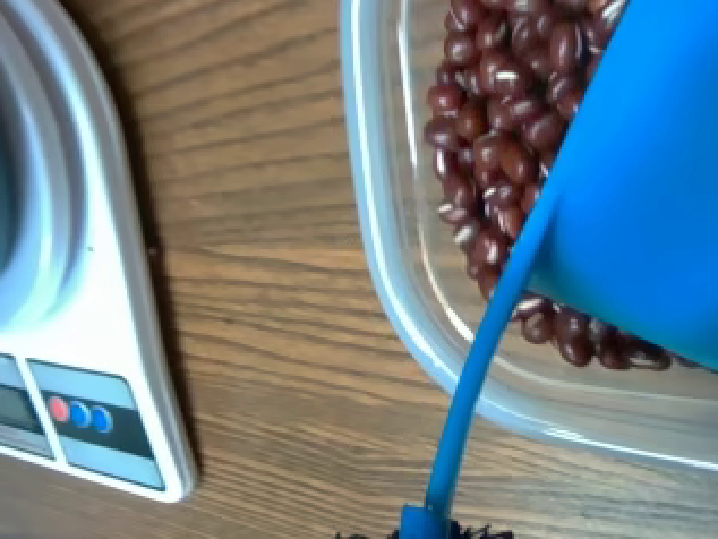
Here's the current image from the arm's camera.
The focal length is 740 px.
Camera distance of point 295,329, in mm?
approximately 264 millimetres
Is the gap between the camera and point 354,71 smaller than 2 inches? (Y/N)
N
